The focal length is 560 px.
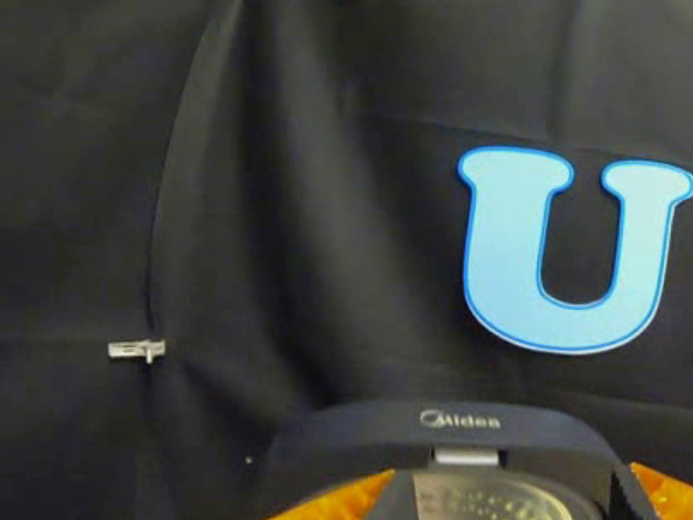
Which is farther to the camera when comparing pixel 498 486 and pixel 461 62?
pixel 461 62

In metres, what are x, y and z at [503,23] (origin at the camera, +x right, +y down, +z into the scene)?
(0.222, -0.414, 0.740)

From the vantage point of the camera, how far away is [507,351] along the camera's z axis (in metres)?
0.75

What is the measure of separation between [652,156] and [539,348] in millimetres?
349

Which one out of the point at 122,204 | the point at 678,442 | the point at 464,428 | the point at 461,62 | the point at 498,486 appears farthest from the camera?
the point at 122,204

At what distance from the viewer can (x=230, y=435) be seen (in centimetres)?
92.6

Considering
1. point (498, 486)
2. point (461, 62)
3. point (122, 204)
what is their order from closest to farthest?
point (498, 486) → point (461, 62) → point (122, 204)

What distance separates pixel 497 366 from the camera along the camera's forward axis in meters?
0.76

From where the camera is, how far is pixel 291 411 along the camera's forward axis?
90.6 centimetres

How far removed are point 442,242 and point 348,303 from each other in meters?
0.18

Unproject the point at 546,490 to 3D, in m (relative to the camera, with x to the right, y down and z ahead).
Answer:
(0.095, 0.140, 0.251)

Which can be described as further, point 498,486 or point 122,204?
point 122,204

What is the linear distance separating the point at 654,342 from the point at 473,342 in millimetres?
262

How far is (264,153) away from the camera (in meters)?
0.90

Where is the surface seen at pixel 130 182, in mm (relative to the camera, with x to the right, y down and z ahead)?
(-371, -135, 867)

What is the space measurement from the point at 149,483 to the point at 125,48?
82.9 cm

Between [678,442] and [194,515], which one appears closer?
[678,442]

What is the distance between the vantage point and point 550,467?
0.23 meters

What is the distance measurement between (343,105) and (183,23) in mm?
366

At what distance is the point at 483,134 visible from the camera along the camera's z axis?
755 mm

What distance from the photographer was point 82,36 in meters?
0.72

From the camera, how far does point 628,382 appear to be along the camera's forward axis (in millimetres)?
670

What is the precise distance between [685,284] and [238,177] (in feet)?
2.42
